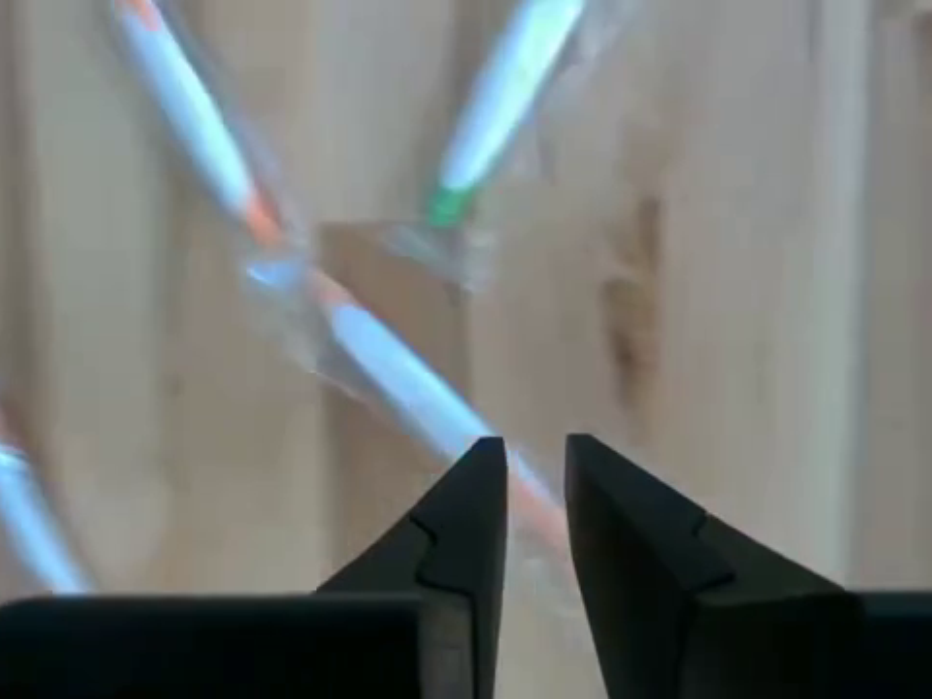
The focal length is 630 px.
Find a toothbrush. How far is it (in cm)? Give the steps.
Pixel: (525, 55)
Opposite edges: (473, 93), (523, 122)
Apparent size = √((523 − 473)² + (122 − 93)²) = 58 px
Physical size ≈ 1.4 cm
Depth = focal length × physical size / apparent size = 630 × 1.4 / 58 = 15.2 cm
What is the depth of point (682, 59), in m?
0.147
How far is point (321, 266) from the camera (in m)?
0.167
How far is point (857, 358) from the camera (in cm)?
14.5
